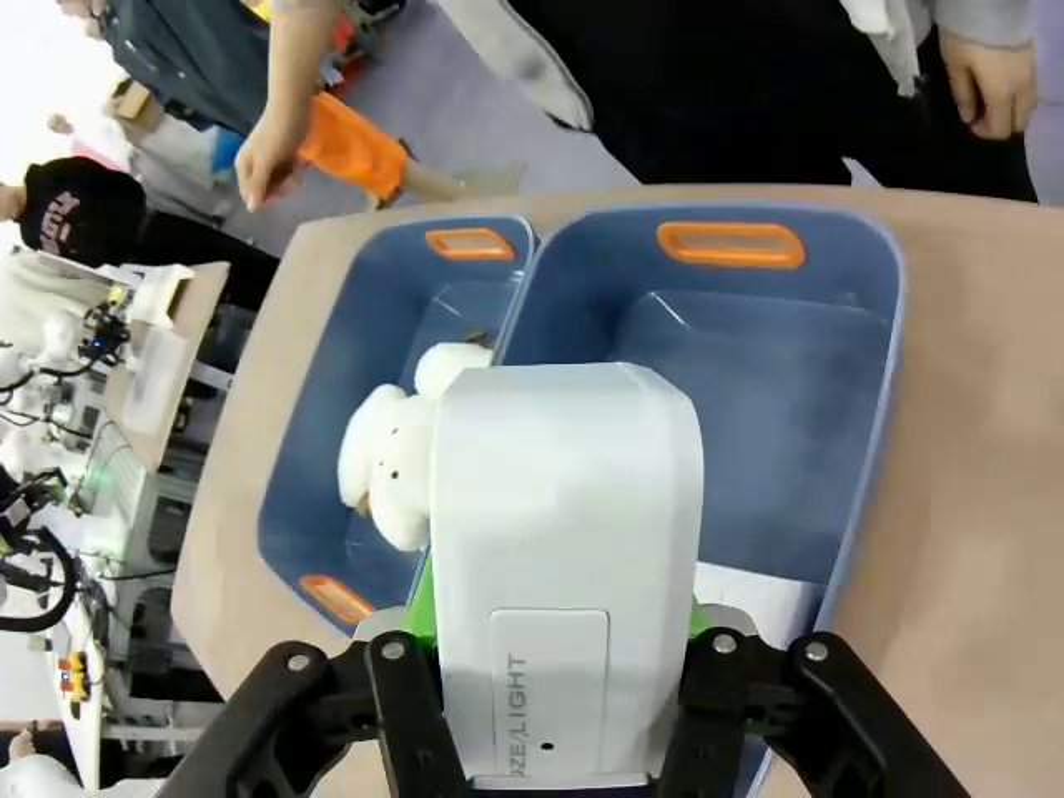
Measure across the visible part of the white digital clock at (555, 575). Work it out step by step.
Real size ≈ 4.3 cm
Edges: (433, 575), (694, 575)
Apparent size = 694 - 433 = 261 px
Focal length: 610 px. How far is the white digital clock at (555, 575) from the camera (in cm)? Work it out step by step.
Distance = focal length × real size / apparent size = 610 × 4.3 / 261 = 10.0 cm
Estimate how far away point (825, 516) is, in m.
0.277
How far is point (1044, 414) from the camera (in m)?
0.222
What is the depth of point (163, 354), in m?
1.667
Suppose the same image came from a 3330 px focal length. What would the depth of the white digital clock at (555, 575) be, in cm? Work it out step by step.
Distance = focal length × real size / apparent size = 3330 × 4.3 / 261 = 54.9 cm
